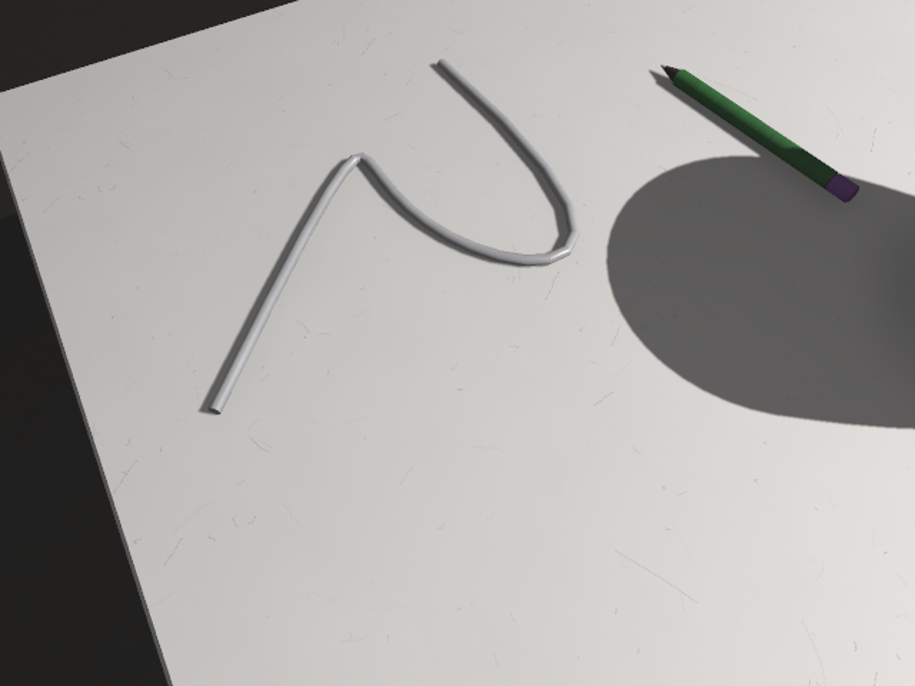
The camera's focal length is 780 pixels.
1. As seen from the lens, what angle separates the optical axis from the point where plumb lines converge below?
33 degrees
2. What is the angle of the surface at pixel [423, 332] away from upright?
90 degrees
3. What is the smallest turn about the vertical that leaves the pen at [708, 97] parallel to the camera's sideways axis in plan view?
52 degrees
